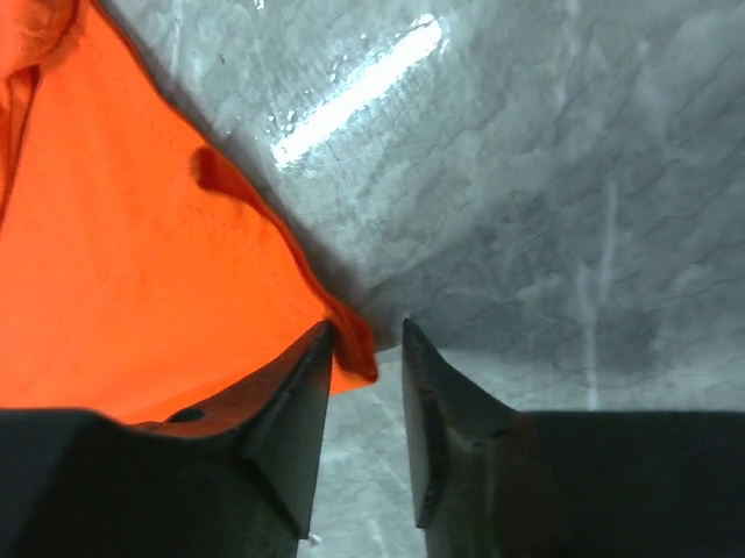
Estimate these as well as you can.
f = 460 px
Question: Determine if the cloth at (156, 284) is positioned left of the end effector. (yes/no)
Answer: Yes.

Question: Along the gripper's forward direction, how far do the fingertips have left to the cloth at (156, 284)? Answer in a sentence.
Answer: The forward offset of the cloth at (156, 284) from the gripper's fingertips along the approach axis is 0.033 meters.

